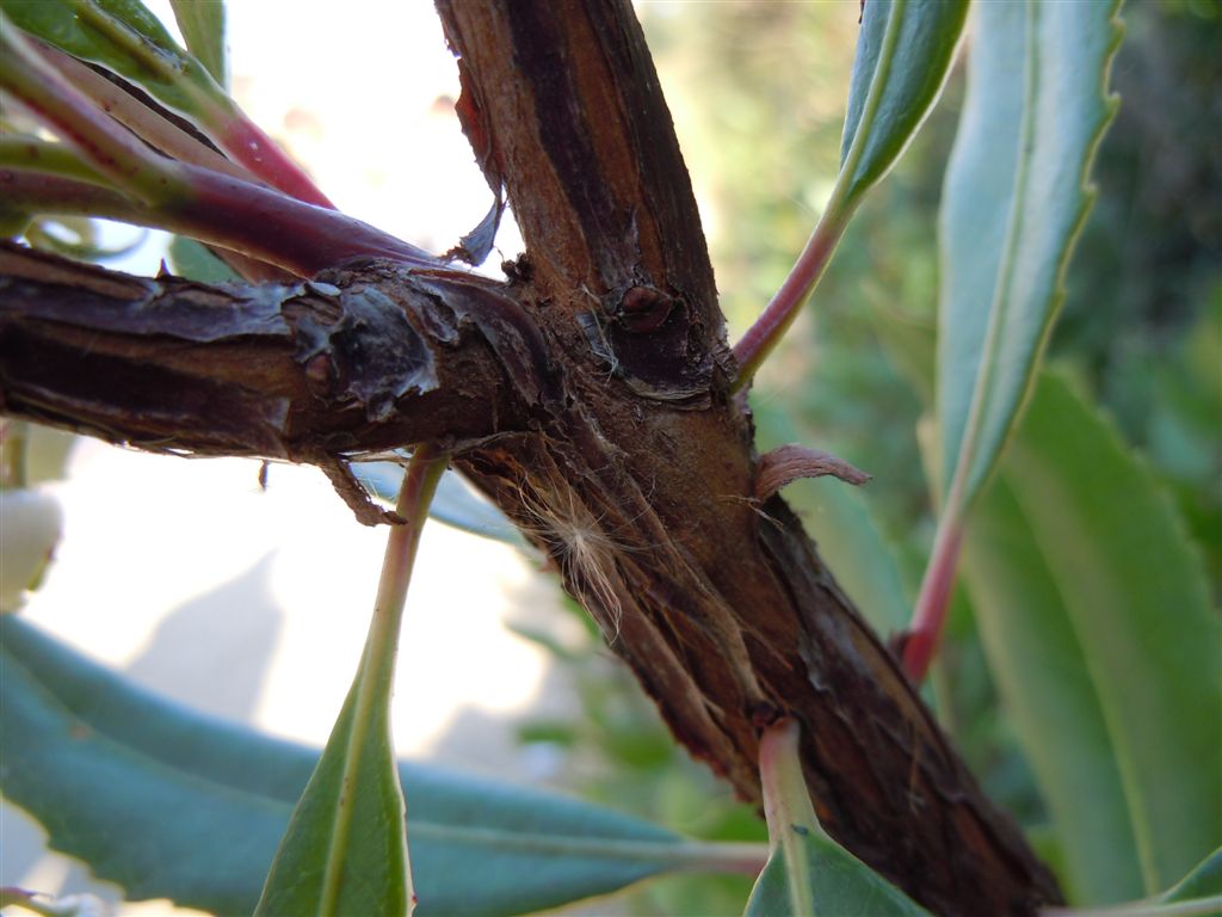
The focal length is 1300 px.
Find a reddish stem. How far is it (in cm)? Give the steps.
Location: (788, 296)
Endpoints: (734, 389), (843, 213)
Size in pixels = √((843 − 734)² + (389 − 213)²) = 207 px
True size ≈ 1.1 cm
Depth = focal length × true size / size in pixels = 1300 × 1.1 / 207 = 6.9 cm
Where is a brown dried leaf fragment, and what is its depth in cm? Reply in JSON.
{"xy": [800, 467], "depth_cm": 6.4}
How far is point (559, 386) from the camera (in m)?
0.061
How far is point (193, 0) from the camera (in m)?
0.066
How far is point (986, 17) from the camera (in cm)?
9.3
